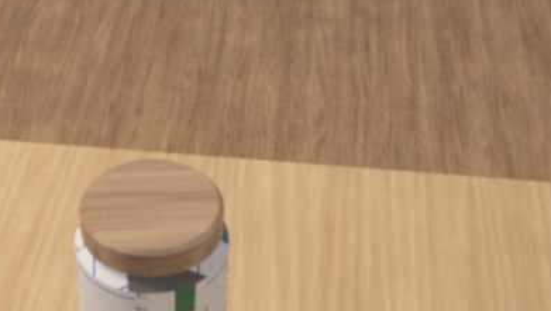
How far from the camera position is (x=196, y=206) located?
0.486 m

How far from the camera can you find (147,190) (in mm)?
492

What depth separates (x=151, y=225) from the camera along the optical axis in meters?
0.476

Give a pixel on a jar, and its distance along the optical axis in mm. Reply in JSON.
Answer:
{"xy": [152, 299], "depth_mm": 477}

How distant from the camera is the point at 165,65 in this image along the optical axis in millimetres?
1952

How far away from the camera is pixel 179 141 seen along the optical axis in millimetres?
1798

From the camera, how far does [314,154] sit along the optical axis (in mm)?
1792
